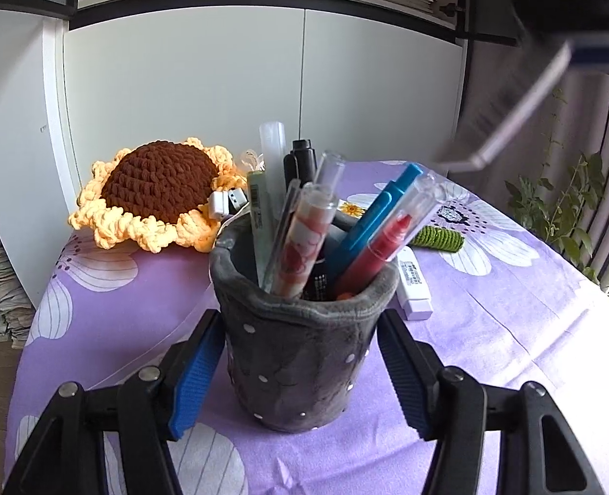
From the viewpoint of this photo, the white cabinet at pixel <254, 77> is 0.547 metres away.
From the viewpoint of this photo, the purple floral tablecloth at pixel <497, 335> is 0.195 metres away.
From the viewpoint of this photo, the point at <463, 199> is 0.414 metres away.
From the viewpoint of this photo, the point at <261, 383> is 0.109 metres away.
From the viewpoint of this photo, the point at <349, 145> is 0.726 metres away.
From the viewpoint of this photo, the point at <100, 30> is 0.360 metres away.
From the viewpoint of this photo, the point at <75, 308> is 0.193 metres away.
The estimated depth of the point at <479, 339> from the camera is 0.193 metres.
